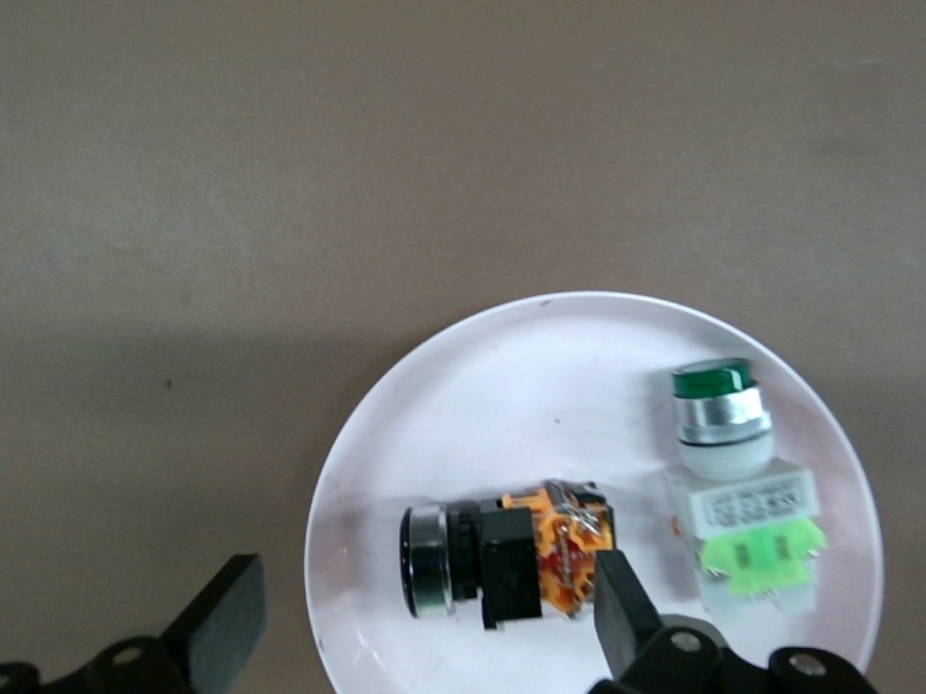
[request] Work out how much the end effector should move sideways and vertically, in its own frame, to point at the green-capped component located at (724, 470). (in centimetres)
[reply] right: 8.8 cm / up: 2.6 cm
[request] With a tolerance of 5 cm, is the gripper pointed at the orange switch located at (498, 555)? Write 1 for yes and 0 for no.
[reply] 1
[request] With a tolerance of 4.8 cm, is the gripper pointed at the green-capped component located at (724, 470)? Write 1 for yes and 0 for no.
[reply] 0
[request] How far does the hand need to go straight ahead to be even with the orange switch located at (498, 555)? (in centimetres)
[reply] 0.7 cm
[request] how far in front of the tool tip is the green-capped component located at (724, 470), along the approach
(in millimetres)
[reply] 7 mm
